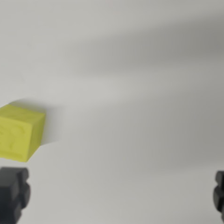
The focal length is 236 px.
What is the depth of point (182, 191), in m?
0.374
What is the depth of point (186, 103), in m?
0.341
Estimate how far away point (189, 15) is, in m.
0.312
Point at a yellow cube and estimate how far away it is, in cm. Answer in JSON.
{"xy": [14, 132], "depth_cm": 29.8}
